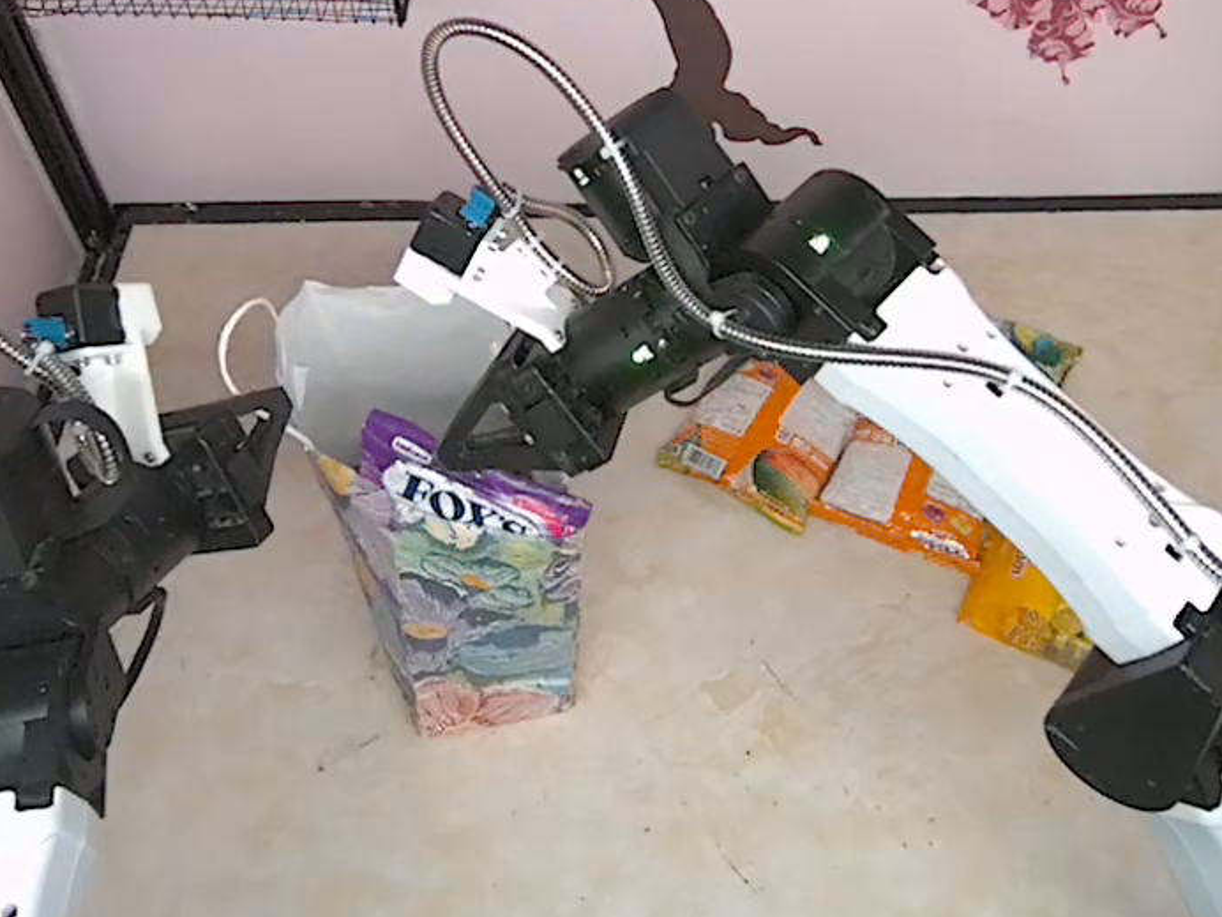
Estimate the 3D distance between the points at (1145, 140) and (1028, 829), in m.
0.68
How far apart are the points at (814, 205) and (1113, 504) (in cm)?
17.4
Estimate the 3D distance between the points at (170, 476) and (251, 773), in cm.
36.7
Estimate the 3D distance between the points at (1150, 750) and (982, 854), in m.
0.36
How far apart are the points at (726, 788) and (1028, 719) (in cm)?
22.4
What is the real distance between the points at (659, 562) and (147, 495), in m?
0.48
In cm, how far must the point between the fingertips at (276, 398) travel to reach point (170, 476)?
10.8
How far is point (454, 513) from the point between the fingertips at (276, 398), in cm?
11.9
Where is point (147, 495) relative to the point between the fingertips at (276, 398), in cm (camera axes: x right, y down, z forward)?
-2.6, 3.9, -11.6
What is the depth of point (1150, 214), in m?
1.25
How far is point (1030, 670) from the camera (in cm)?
93.4
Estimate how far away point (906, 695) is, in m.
0.93
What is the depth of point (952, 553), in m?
0.98
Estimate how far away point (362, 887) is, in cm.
84.7
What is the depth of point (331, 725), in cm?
91.2
